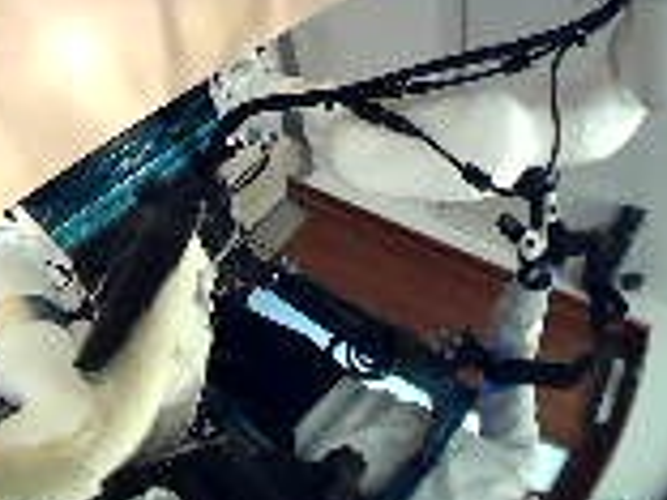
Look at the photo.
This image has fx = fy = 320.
Work out how far the spot at 61,211 is from the camera's viewpoint.
A) 0.54 m
B) 0.33 m
B

Estimate, in the real 3D scene, the distance from the spot at 14,198 to the spot at 280,198.
A) 1.79 m
B) 0.87 m
A

Find the distance between the spot at 14,198 and the camera.
A) 0.14 m
B) 0.63 m
C) 0.23 m
D) 0.38 m
C

how far the spot at 61,211 from the spot at 391,228
A) 0.42 m
B) 1.56 m
C) 1.01 m
D) 0.66 m
B

For the spot at 382,267 and the spot at 305,23, whose distance to the camera is larger?
A) the spot at 305,23
B) the spot at 382,267
B

Is the camera more than 2.7 m away from the spot at 284,173?
A) No
B) Yes
A

